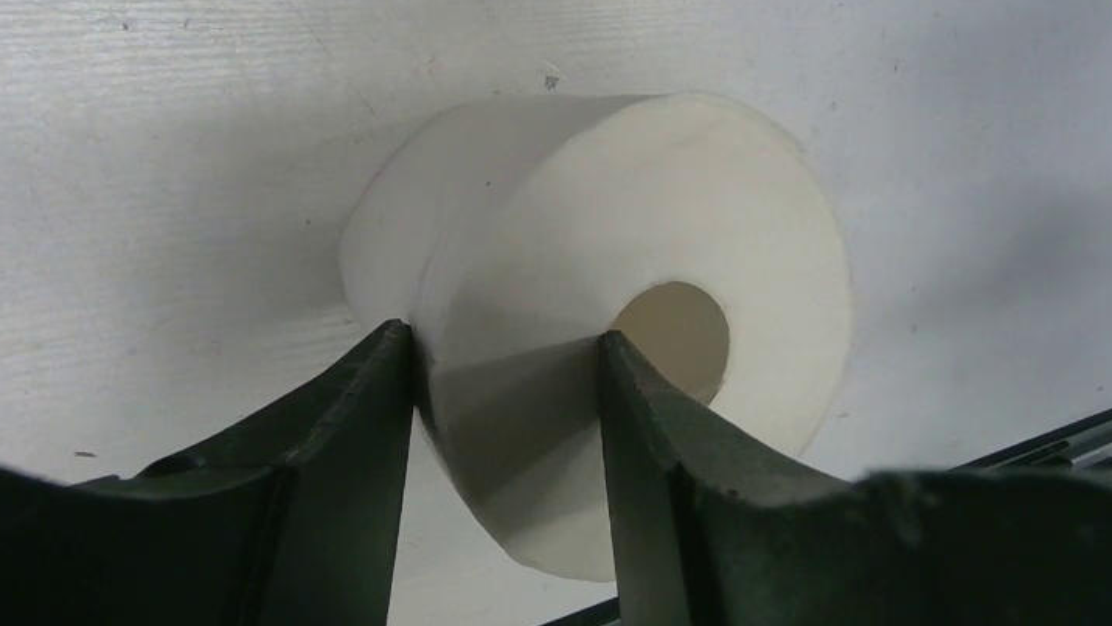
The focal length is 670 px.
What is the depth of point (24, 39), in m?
0.171
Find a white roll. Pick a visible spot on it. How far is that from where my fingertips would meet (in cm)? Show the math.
Where the fingertips would meet: at (507, 341), depth ≈ 14.9 cm
White roll: at (564, 218), depth ≈ 13.1 cm
Forward = object depth - fingertip depth = 13.1 - 14.9 = -1.8 cm
Right of the fingertips ≈ 1.2 cm
Down from the fingertips ≈ -2.6 cm
Distance = sqrt(forward^2 + right^2 + down^2) = sqrt((-1.8)^2 + 1.2^2 + (-2.6)^2) = 3.4 cm
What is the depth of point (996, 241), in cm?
34.6
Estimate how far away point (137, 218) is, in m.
0.190
